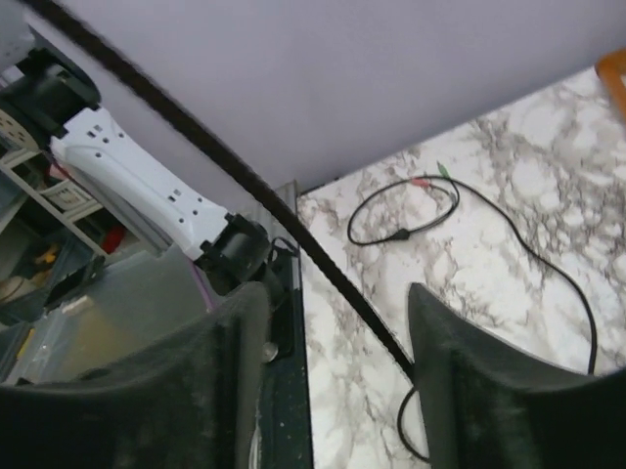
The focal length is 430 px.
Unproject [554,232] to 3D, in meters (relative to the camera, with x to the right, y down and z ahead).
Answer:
(0.286, -0.003, 0.478)

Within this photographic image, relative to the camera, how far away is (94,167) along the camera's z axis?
48.0 cm

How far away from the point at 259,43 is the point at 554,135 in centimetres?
46.7

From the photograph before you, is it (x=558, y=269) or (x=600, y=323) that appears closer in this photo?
(x=600, y=323)

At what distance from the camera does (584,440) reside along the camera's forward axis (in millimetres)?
41

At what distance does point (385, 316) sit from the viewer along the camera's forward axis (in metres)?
0.511

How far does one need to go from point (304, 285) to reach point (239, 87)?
348 mm

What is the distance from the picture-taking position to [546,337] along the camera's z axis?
39.9 cm

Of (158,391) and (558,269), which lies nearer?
(158,391)

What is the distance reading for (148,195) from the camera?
0.492m

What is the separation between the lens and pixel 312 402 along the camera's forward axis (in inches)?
18.83

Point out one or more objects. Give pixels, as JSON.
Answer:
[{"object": "black cord", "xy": [228, 161]}]

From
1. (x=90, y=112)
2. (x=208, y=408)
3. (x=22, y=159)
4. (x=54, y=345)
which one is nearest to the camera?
(x=208, y=408)

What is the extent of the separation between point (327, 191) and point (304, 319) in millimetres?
271

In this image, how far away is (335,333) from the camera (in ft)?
1.738

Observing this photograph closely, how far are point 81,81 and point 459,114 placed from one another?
1.932ft

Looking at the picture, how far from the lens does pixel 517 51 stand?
2.261ft

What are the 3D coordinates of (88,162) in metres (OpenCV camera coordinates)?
(-0.240, -0.077, 0.477)
